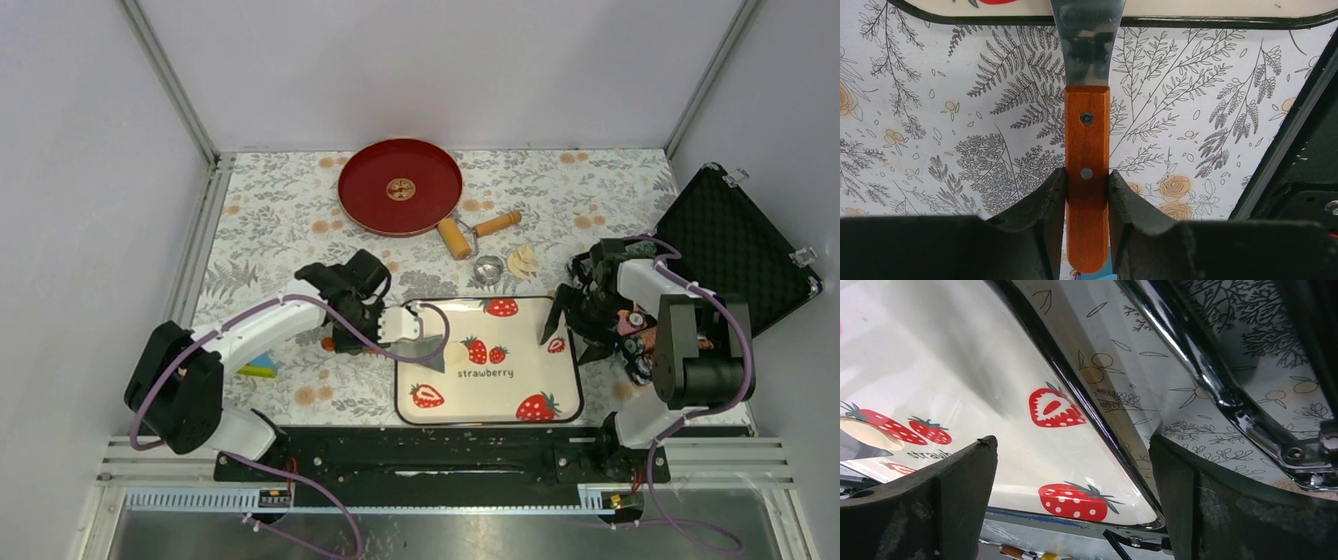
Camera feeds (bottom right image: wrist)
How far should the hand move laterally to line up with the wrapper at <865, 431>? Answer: 17.8 cm to the left
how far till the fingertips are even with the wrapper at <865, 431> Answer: 5.5 cm
